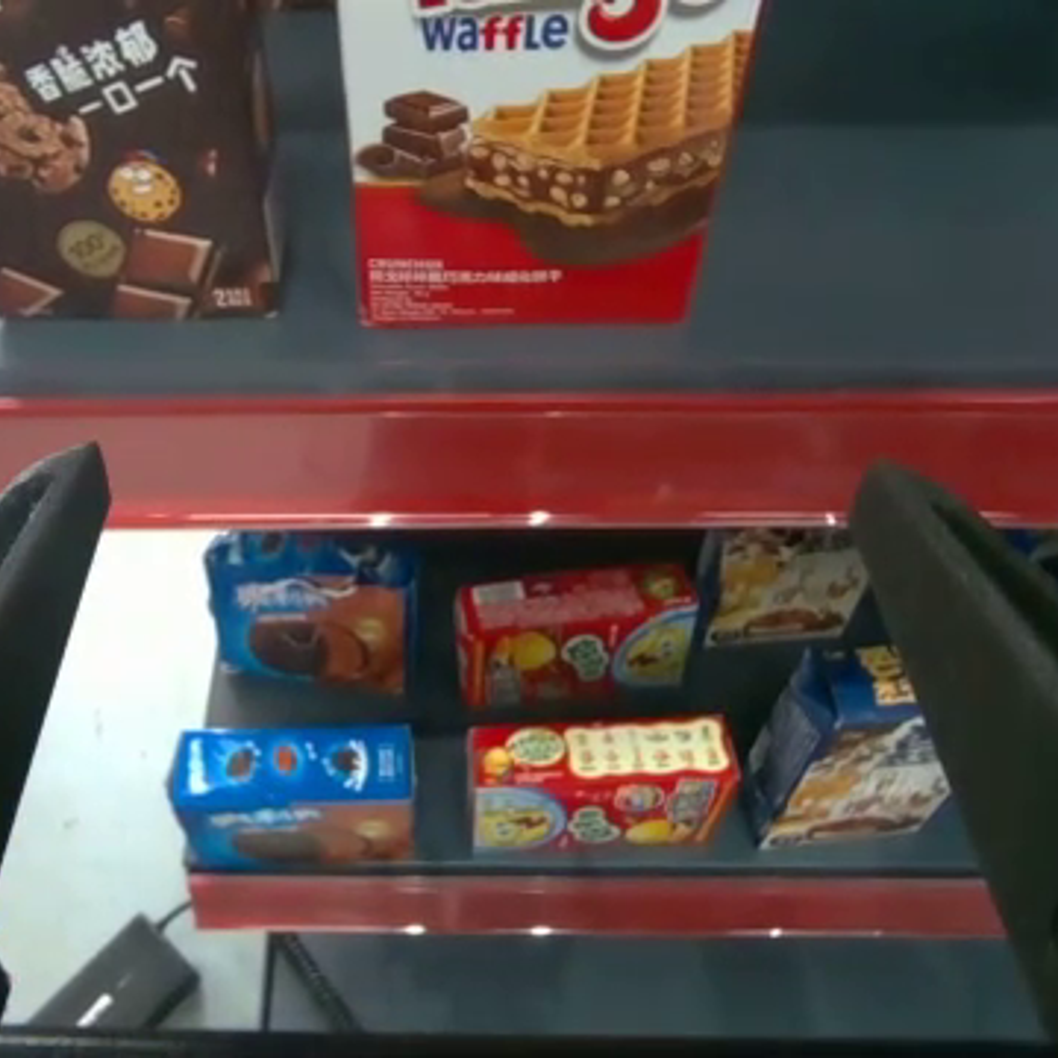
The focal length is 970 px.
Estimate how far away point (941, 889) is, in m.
0.550
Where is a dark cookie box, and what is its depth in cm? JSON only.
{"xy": [86, 107], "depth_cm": 23.1}
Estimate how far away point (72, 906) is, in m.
1.014
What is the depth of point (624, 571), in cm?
57.4
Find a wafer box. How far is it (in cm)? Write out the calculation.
Position in the image: (542, 107)
Edge pixels: (354, 163), (724, 163)
Apparent span = 724 − 354 = 370 px
True span ≈ 9.0 cm
Distance from the camera = focal length × true span ÷ apparent span = 970 × 9.0 ÷ 370 = 23.6 cm
